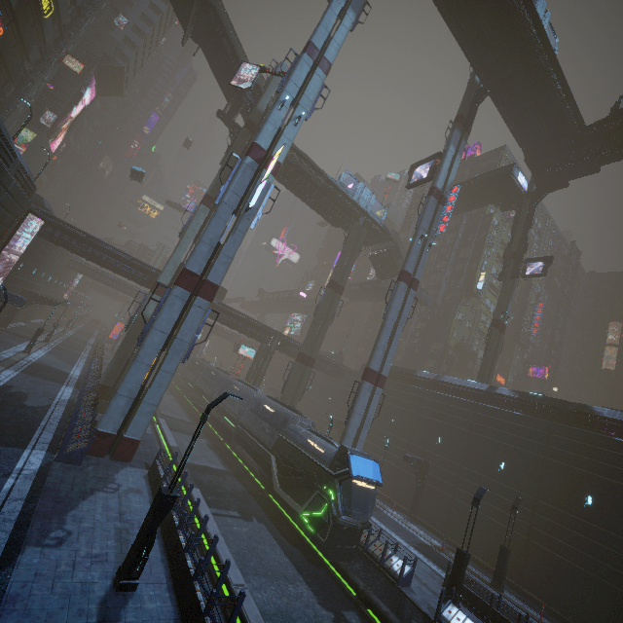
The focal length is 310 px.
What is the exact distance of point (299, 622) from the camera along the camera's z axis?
1152 centimetres

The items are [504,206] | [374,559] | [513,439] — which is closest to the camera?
[374,559]

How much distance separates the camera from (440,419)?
105 feet

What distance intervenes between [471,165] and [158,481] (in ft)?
239

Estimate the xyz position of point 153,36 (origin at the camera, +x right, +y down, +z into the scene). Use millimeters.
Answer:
(-30183, -52472, 59438)

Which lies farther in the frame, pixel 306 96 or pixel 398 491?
pixel 398 491

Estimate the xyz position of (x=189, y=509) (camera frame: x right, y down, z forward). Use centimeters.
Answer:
(-613, 995, 1564)

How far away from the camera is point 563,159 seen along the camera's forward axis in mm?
34844

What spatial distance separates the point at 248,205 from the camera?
61.1 feet

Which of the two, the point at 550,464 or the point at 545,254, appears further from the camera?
the point at 545,254

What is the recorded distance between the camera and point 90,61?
51.4 meters

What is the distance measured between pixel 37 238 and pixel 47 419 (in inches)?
931

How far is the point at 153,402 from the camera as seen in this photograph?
1625cm

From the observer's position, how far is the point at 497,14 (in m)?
26.2

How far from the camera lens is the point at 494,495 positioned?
2572cm

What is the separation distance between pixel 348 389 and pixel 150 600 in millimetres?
37624

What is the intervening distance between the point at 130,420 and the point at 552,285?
85.0m

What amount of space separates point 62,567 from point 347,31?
32.5m

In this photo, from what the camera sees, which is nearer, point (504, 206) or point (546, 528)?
point (546, 528)

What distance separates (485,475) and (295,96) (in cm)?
3378

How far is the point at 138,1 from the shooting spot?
55.2 m

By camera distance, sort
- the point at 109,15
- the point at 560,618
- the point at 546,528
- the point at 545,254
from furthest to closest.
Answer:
the point at 545,254 → the point at 109,15 → the point at 546,528 → the point at 560,618

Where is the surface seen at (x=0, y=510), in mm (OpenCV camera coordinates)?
(-9314, 5961, 9328)
